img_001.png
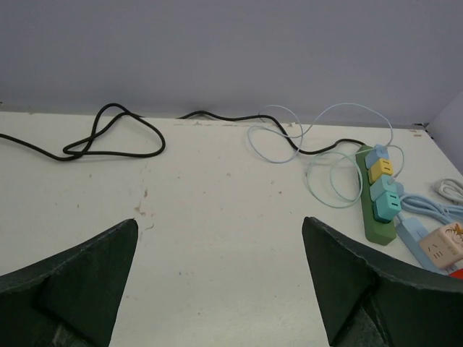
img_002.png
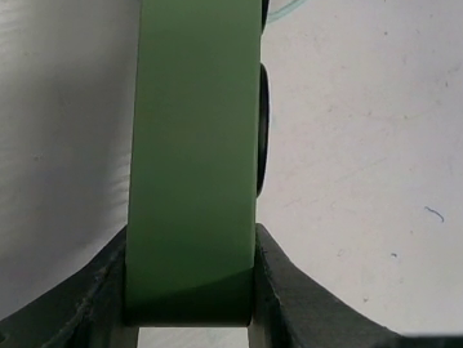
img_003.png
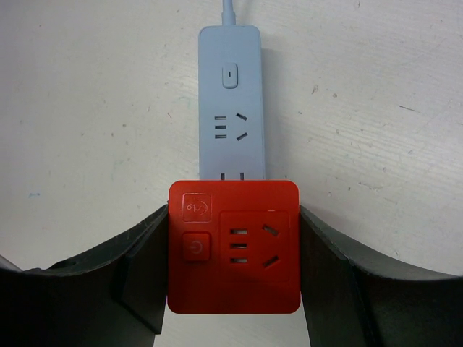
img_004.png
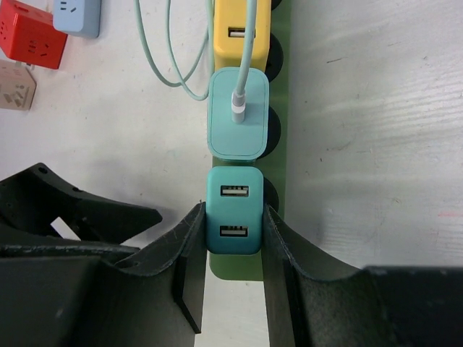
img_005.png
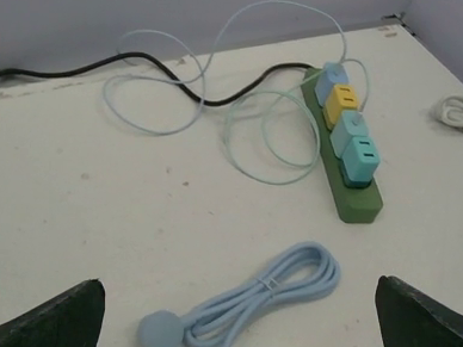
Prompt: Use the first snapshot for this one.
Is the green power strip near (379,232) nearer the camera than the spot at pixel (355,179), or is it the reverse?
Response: That would be the green power strip near (379,232).

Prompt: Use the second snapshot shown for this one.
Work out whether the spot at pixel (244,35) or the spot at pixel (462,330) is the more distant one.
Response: Looks like the spot at pixel (462,330).

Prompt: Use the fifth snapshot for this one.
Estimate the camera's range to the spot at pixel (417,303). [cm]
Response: Depth: 10.9 cm.

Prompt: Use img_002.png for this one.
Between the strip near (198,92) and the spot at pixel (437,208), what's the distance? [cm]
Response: I get 24.0 cm.

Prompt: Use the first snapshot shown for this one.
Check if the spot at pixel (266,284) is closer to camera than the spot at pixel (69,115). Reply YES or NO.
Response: YES

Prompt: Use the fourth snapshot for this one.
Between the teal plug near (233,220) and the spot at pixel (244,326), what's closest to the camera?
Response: The teal plug near (233,220) is closer.

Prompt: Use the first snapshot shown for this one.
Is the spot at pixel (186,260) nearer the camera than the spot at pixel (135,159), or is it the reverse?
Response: It looks like the spot at pixel (186,260) is nearer.

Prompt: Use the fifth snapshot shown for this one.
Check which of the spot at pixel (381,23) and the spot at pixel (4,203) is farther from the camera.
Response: That's the spot at pixel (381,23).

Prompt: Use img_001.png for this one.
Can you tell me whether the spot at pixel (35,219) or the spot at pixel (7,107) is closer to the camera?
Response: The nearer one is the spot at pixel (35,219).

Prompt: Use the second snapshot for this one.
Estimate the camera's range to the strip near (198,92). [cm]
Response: Roughly 11.0 cm.

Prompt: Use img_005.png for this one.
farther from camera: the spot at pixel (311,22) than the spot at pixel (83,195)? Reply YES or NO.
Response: YES

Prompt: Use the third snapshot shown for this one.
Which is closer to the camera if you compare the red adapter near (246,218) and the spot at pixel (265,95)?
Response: The red adapter near (246,218) is closer to the camera.

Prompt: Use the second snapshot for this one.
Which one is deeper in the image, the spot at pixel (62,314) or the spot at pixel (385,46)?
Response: The spot at pixel (385,46) is further.

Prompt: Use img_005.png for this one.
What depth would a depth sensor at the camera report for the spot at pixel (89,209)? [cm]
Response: Approximately 48.5 cm.

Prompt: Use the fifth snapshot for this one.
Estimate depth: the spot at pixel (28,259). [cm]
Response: The depth is 44.0 cm.

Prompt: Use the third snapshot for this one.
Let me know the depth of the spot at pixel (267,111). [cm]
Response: Somewhere near 22.0 cm.

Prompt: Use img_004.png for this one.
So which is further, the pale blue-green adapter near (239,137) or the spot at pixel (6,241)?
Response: It's the spot at pixel (6,241).

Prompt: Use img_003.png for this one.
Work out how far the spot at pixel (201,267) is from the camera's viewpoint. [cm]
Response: 12.5 cm from the camera.

